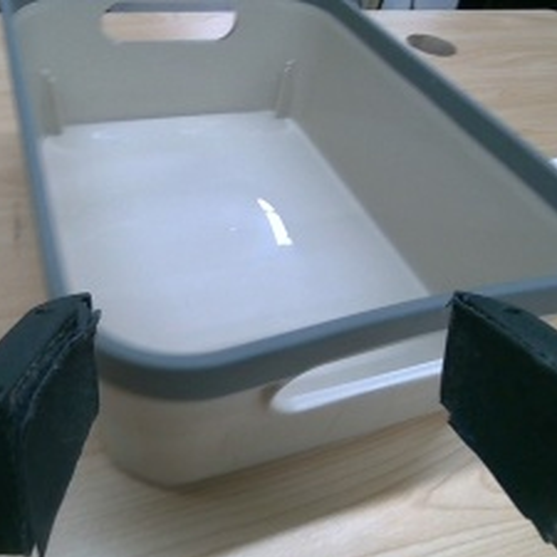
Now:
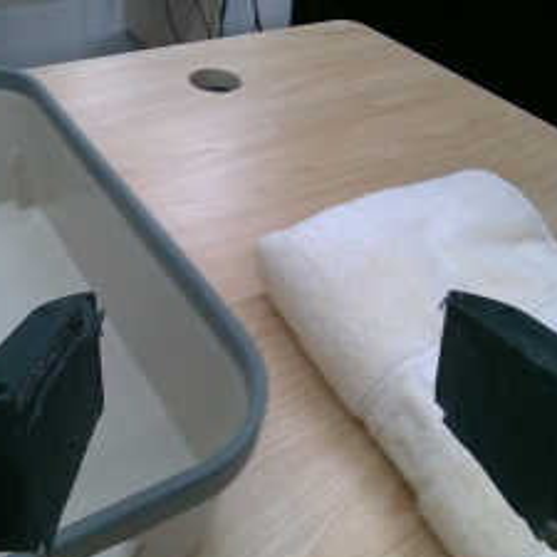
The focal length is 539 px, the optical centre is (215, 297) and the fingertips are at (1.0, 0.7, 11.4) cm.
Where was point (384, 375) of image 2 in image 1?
out of view
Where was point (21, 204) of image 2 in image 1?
[278, 113]
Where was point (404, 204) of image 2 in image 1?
out of view
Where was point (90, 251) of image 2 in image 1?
[347, 158]
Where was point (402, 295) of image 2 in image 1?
out of view
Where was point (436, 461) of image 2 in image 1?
out of view
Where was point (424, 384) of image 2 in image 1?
out of view
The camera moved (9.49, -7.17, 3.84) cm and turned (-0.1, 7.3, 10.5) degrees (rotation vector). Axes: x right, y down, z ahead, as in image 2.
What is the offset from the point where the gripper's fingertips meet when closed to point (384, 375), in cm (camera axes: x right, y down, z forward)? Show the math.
Same point in image 1: out of view, so can't triangulate
Estimated depth ≈ 23.1 cm
Right of the camera = (x - centre x) * depth / focal length = (384 - 215) * 23.1 / 539 = 7.2 cm
Down from the camera = (y - centre y) * depth / focal length = (375 - 297) * 23.1 / 539 = 3.3 cm
From the fingertips = (right, down, depth) - fingertips = (7.2, 3.3, 23.1) - (1.0, 0.7, 11.4) = (6.2, 2.6, 11.7) cm
Is that point where the fingertips would close? no
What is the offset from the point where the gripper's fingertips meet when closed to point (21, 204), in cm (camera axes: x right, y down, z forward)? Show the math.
Same point in image 1: (278, 113)
Lens distortion: small
Without the rotation = (278, 113) rotated by (0.1, -7.3, -10.5) degrees = (175, 110)
Parallax in x = 175 - 21 = 154 px
Pixels from centre = 175 - 215 = -40 px
Depth = (focal length * move right - pixels from centre * move ahead) / parallax = (539 * 9.49 - (-40) * 3.84) / 154 = (5115.11 - (-153.6)) / 154 = 5268.71 / 154 = 34.2 cm
Right of the camera = (x - centre x) * depth / focal length = (21 - 215) * 34.2 / 539 = -12.3 cm
Down from the camera = (y - centre y) * depth / focal length = (204 - 297) * 34.2 / 539 = -5.9 cm
From the fingertips = (right, down, depth) - fingertips = (-12.3, -5.9, 34.2) - (1.0, 0.7, 11.4) = (-13.3, -6.6, 22.8) cm
Is that point where the fingertips would close? no
